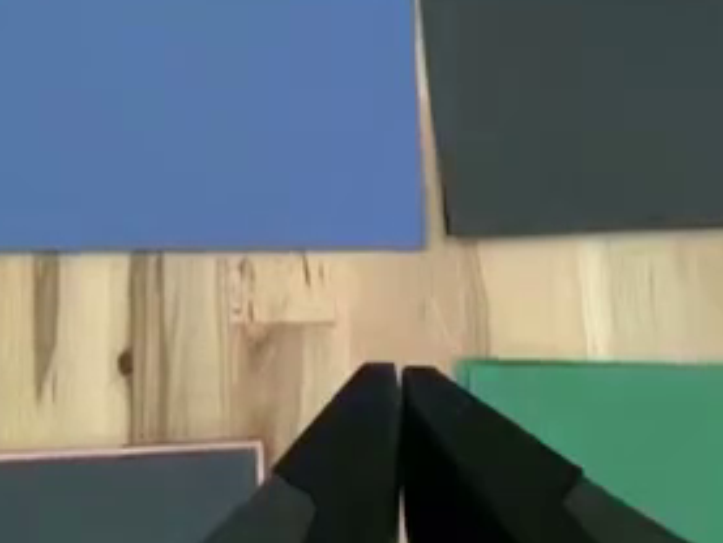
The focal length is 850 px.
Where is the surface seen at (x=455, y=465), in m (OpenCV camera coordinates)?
(0.008, 0.018, 0.078)

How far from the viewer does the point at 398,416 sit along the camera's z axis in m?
0.088

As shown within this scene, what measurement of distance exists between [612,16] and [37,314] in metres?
0.254

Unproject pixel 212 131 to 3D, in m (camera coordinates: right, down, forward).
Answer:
(-0.057, -0.053, 0.319)

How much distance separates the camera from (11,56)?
0.317m

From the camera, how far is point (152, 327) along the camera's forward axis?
0.988ft

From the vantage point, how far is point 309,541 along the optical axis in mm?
62

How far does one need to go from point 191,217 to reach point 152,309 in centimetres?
3.7

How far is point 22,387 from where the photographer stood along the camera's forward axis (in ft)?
0.957

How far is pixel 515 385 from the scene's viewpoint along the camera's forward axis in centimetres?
31.0

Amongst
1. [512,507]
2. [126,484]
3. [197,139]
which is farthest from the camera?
[197,139]

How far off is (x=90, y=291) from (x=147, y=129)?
6.5cm

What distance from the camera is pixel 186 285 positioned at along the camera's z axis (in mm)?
306

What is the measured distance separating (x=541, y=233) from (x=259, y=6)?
142 mm

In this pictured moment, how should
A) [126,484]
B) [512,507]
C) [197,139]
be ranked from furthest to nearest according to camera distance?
[197,139]
[126,484]
[512,507]

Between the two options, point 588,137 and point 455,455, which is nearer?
point 455,455

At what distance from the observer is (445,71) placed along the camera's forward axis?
335 millimetres

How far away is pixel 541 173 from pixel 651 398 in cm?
9.3

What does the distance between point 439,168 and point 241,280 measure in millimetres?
87

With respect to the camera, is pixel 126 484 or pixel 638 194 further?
pixel 638 194

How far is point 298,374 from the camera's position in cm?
30.4

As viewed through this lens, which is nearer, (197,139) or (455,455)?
(455,455)

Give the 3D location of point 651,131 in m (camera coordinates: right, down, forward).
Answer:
(0.114, -0.055, 0.338)
